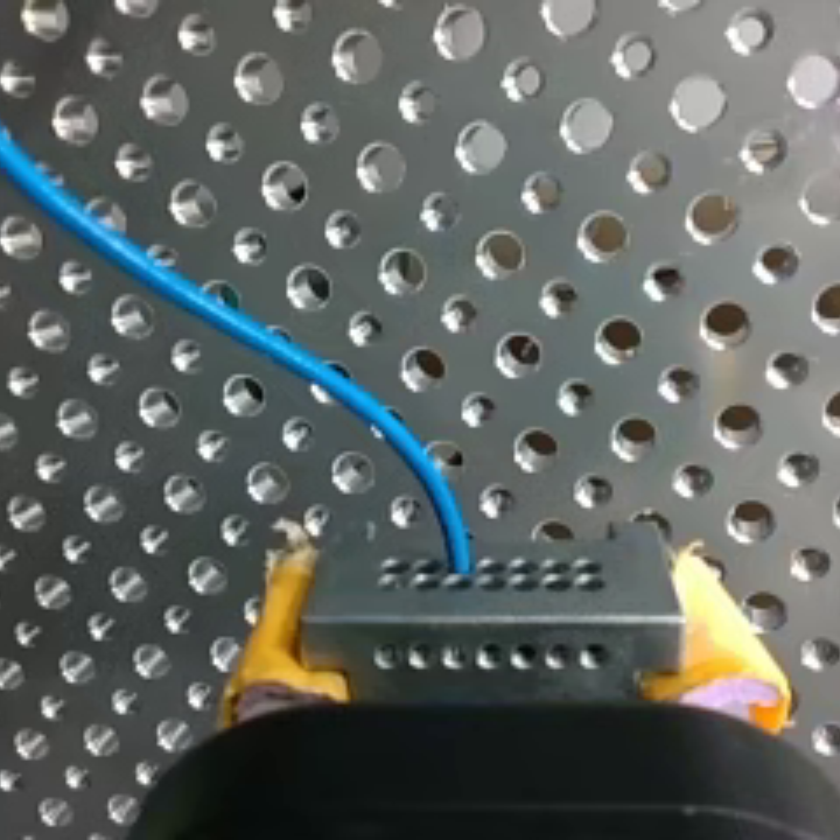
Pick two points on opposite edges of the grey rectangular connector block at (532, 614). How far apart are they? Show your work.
Real span ≈ 4.0 cm
Opposite edges: (302, 621), (679, 611)
Span in pixels = √((679 − 302)² + (621 − 611)²) = 377 px
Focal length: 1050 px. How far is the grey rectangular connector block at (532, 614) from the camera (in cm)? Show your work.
Distance = focal length × real span ÷ span in pixels = 1050 × 4.0 ÷ 377 = 11.1 cm
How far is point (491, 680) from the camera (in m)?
0.114
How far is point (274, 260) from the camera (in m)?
0.212
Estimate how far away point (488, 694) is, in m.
0.115
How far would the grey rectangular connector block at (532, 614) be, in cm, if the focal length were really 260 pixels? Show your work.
Distance = focal length × real span ÷ span in pixels = 260 × 4.0 ÷ 377 = 2.8 cm
